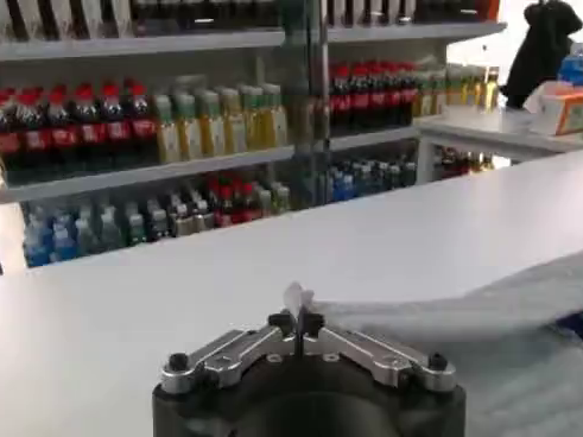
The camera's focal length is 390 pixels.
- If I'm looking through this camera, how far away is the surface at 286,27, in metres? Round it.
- Roughly 1.24 m.
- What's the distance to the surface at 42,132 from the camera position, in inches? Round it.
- Estimated at 40 in.
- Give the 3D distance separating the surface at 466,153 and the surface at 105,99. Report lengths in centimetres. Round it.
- They're about 143 cm apart.
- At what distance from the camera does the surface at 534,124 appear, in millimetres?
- I'd estimate 1029 mm.
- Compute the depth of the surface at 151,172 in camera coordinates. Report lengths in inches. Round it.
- 45 in, roughly.
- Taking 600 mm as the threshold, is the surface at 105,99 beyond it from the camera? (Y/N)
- Y
